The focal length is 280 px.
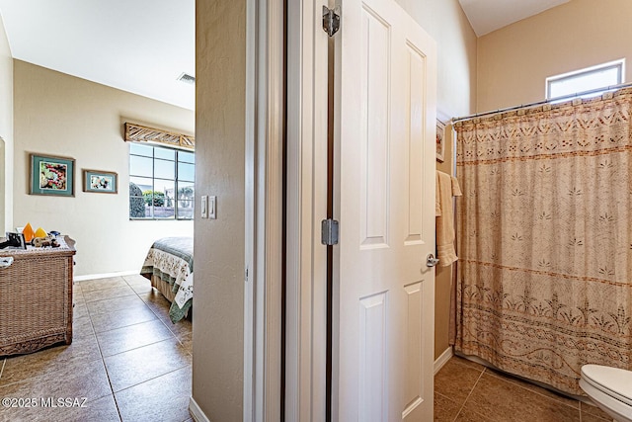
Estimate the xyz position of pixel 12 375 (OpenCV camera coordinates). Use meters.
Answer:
(-2.02, 1.09, 1.87)

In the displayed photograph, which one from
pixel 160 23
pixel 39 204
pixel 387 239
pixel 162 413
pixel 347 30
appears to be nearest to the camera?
pixel 347 30

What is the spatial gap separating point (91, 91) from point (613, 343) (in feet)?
20.4

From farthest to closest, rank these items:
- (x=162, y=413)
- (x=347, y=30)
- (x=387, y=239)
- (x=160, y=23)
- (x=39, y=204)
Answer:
(x=39, y=204)
(x=160, y=23)
(x=162, y=413)
(x=387, y=239)
(x=347, y=30)

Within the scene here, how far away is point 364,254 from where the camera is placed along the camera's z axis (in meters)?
1.04

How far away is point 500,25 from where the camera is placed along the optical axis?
8.84 feet

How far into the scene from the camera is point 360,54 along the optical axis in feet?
3.36

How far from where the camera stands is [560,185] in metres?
1.79

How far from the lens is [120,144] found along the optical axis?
447 cm

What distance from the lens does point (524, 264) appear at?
75.5 inches

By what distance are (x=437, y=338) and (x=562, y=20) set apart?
2.91m

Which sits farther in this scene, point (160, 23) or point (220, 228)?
point (160, 23)

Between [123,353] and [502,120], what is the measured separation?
331 centimetres

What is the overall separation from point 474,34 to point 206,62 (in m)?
2.75

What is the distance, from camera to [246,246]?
0.99 metres

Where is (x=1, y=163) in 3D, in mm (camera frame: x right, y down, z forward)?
(-3114, -469, 2775)

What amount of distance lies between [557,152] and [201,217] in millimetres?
2193

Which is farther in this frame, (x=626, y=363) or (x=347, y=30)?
(x=626, y=363)

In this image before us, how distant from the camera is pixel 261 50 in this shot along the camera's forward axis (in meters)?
0.92

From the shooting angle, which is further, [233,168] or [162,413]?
[162,413]

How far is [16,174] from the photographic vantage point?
3.65 m

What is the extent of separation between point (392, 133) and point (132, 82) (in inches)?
182

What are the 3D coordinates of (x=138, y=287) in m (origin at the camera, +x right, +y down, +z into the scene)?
(-2.44, 1.05, 3.87)
